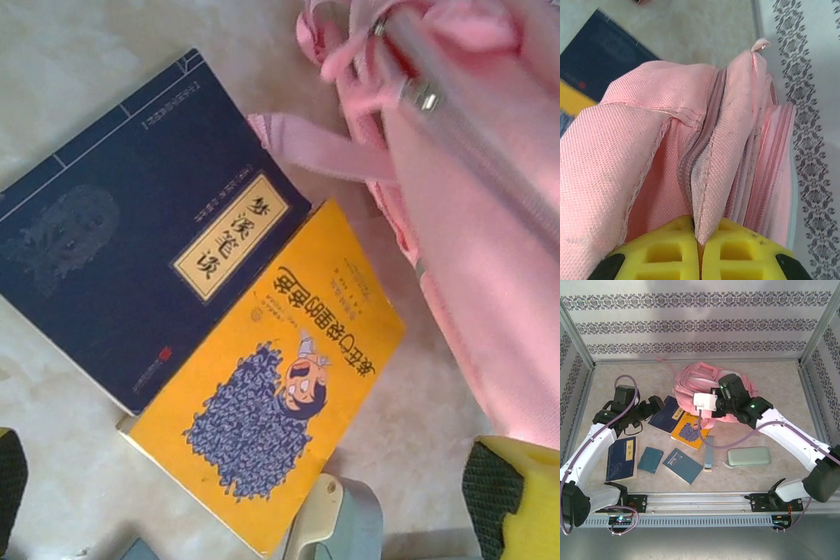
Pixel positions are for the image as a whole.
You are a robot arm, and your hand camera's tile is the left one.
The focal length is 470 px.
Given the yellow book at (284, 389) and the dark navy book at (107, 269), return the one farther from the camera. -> The yellow book
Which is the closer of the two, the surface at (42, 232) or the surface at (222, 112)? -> The surface at (42, 232)
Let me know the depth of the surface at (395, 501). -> 41.1cm
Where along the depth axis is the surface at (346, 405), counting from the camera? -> 35.4cm
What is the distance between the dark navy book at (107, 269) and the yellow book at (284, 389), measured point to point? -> 14.3cm
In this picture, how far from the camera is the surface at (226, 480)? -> 28.3cm
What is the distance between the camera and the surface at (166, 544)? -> 27.3cm
